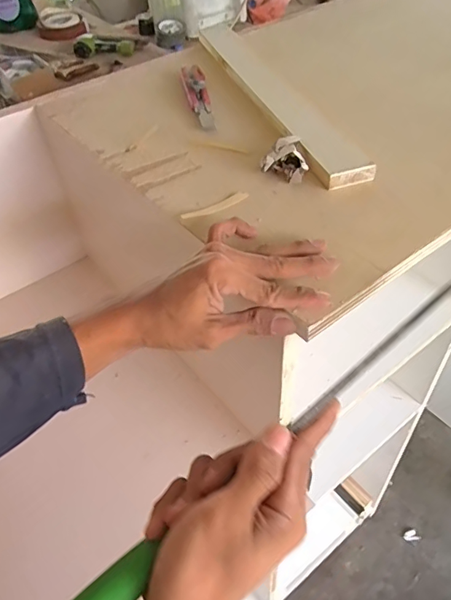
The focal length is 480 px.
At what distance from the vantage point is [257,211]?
18.09 inches

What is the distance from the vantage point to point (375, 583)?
1236mm

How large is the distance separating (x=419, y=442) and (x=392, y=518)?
25.5 cm

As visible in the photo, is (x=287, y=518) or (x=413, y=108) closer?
(x=287, y=518)

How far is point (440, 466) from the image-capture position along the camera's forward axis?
55.92 inches

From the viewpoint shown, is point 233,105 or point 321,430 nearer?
point 321,430

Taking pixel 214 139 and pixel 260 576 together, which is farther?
pixel 214 139

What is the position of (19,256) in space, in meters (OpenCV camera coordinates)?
(-0.330, -0.069, 0.764)

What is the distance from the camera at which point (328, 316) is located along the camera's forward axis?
371mm

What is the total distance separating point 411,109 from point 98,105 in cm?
40.0

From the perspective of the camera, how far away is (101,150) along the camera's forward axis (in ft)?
1.812

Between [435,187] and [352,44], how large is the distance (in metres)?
0.367

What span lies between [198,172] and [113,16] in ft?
7.276

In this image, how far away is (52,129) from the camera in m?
0.645

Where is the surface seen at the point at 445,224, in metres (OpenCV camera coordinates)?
(0.199, -0.068, 0.430)

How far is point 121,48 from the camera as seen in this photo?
1.446 metres

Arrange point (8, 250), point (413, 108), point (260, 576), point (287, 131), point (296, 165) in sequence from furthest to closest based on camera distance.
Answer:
1. point (8, 250)
2. point (413, 108)
3. point (287, 131)
4. point (296, 165)
5. point (260, 576)

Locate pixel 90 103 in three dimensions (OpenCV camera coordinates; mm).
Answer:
(-178, -259, 628)

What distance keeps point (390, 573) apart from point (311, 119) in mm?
1210

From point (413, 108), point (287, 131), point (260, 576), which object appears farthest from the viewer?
point (413, 108)

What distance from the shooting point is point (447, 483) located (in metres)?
1.395

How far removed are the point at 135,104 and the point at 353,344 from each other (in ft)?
1.388

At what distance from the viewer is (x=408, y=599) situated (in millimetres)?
1208
